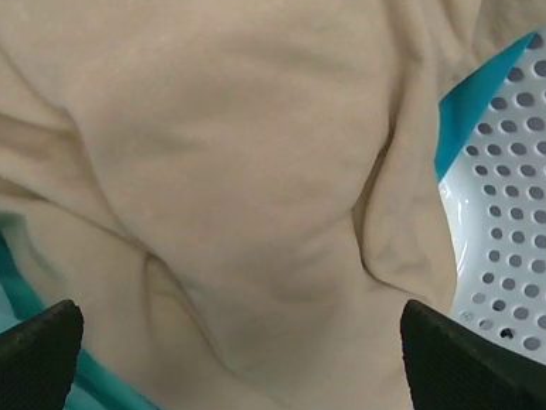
Operator: Judging by depth only, is the spot at <487, 231> nearer to the viewer than the spot at <129, 385>? (Y/N)
Robot: N
Operator: Is the camera more than 9 cm away from the spot at <283, 156>? (Y/N)
Robot: Y
Operator: Need depth of the spot at <98, 4> from the camera. Measure in centimeters. Reply in plain English.
Robot: Approximately 13.9 cm.
Operator: What's the straight distance from the spot at <296, 290> over to the spot at <515, 166> (centimeters)? Reply in plain English.
Robot: Approximately 14.1 cm.
